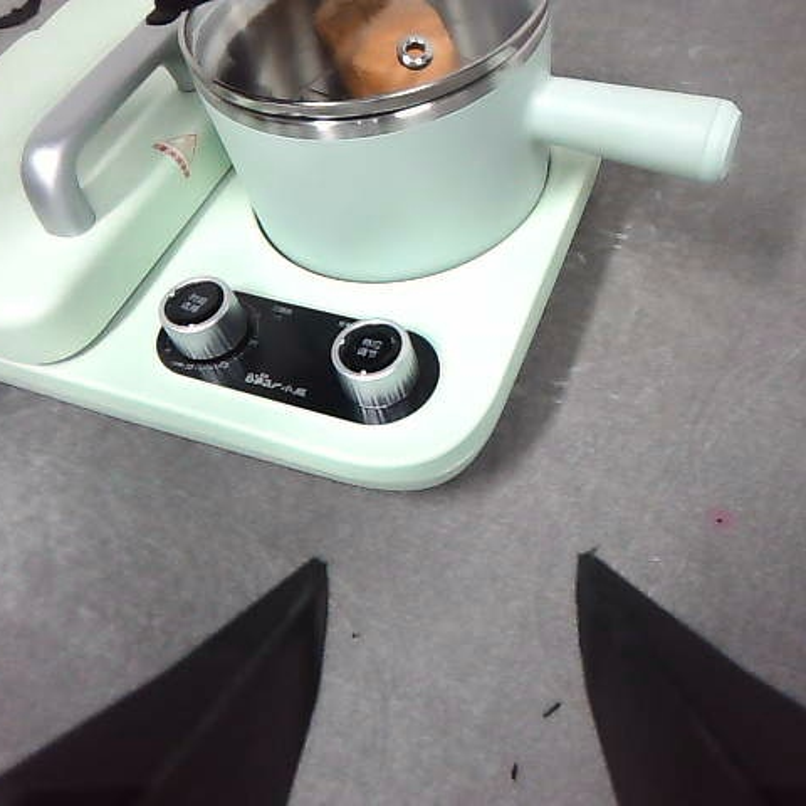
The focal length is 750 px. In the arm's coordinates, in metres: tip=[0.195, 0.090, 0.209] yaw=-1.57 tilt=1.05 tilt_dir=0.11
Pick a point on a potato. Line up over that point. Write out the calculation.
Potato: pixel (383, 47)
Spot straight below the gripper: below the image
Offset right in the image ≈ -0.035 m
Offset up in the image ≈ 0.258 m
Image right, in the arm's axes = (cos(yaw), sin(yaw)) = (cos(-1.57), sin(-1.57)) = (0.001, -1.000)
Image up, in the arm's axes = (-sin(yaw), cos(yaw)) = (1.000, 0.001)
Move = offset right * image right + offset up * image up = -0.035 * (0.001, -1.000) + 0.258 * (1.000, 0.001) = (0.258, 0.035) m
Target = tip + move = (0.195, 0.090) + (0.258, 0.035) = (0.453, 0.125) m
Length of the move = sqrt(0.258^2 + 0.035^2) = 0.260 m
Lined up already (within 0.02 m)? 0.260 >= 0.02, so no
